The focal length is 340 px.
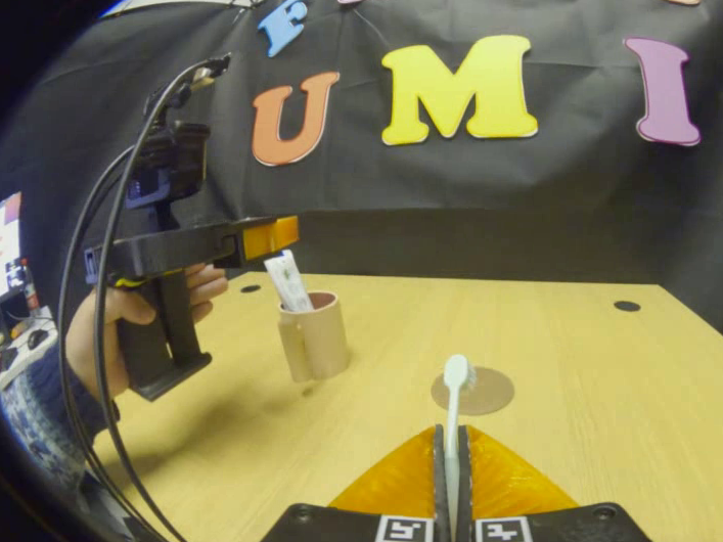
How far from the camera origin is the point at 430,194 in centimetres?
71.0

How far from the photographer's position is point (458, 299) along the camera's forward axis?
616mm

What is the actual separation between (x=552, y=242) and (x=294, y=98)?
32.88 inches

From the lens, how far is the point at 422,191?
0.716 meters

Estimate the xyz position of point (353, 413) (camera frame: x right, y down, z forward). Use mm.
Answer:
(-17, 169, 319)

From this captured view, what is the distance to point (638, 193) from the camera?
18.57 inches

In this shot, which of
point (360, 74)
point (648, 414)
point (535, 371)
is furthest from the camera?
point (360, 74)

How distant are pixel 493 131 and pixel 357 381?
2.002ft

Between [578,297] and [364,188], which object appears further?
[364,188]

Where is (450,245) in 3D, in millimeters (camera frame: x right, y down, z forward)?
(201, -66, 724)

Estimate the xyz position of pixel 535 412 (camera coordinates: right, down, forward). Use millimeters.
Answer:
(166, 164, 266)

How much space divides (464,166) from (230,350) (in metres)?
0.615

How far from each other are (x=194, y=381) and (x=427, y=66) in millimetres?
855

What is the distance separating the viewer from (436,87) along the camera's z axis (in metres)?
0.644

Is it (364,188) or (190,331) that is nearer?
(190,331)

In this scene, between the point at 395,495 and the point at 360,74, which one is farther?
the point at 360,74

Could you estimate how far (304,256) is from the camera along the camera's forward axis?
0.914 metres

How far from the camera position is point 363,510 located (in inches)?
2.92

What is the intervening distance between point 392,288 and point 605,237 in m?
0.493

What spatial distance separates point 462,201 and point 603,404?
549 millimetres

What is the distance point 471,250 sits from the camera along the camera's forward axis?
70.5 centimetres

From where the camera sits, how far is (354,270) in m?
0.857

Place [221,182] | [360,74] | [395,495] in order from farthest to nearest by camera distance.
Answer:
[221,182]
[360,74]
[395,495]
